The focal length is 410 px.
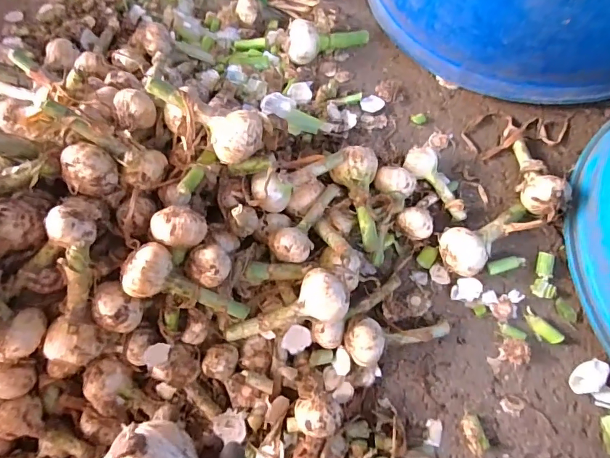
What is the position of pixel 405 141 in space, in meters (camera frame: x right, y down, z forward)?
(0.152, -0.133, 0.614)

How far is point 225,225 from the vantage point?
1.593 ft

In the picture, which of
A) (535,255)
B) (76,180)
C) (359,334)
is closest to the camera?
(76,180)

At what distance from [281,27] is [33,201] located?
0.490 m

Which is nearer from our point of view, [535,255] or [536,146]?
[535,255]

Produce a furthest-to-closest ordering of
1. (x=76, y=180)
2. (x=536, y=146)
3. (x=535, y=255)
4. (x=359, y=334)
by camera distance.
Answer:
(x=536, y=146) → (x=535, y=255) → (x=359, y=334) → (x=76, y=180)

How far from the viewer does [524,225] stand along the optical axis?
53.0 cm

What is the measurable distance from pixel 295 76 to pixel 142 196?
1.072 ft

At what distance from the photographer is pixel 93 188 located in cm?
42.0

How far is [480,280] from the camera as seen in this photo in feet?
1.757

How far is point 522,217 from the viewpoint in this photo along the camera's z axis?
558 millimetres

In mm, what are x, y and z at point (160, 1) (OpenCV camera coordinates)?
(-250, -394, 690)

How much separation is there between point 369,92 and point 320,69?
0.090 m

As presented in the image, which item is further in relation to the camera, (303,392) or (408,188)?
(408,188)

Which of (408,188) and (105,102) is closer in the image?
(105,102)

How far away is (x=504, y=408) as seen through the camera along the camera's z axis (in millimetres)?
480

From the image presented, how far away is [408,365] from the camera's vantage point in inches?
19.93

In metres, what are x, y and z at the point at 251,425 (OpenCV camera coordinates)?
(-0.061, 0.222, 0.479)

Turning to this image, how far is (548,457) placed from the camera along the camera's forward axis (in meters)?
0.461

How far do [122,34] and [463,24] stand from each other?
519mm

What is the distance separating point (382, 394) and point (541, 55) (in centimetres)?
49.0

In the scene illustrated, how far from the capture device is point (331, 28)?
660 millimetres

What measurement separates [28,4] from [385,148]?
751 mm
